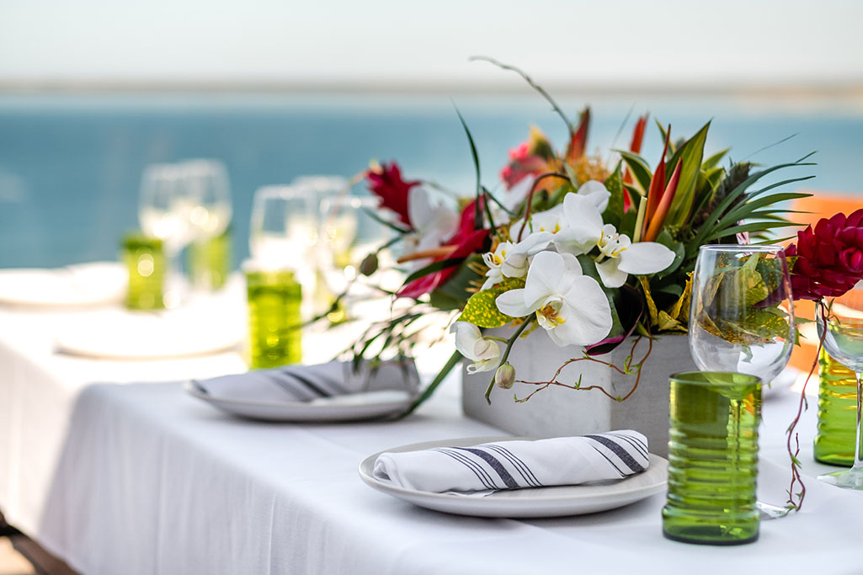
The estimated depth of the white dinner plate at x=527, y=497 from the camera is 1.30 m.
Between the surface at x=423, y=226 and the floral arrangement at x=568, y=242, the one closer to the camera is the floral arrangement at x=568, y=242.
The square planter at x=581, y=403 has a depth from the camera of 1.54 m.
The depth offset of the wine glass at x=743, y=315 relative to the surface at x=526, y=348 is -0.34 m.
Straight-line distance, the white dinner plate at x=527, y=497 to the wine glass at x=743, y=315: 0.24 m.
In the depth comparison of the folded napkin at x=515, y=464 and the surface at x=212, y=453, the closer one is the folded napkin at x=515, y=464.
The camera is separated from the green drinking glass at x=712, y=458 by 1.22 m.
